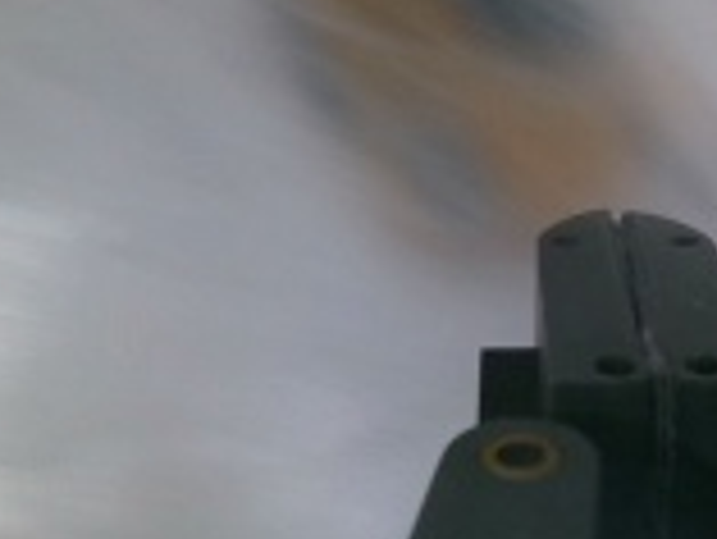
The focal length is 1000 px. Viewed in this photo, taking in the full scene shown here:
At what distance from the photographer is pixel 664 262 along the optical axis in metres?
0.094

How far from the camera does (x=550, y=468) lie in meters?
0.069

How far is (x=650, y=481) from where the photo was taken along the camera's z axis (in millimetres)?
77

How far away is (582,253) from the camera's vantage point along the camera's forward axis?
0.100 metres

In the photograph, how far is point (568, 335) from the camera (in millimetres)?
84

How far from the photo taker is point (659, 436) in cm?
7.7

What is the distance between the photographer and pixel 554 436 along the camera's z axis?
0.235ft
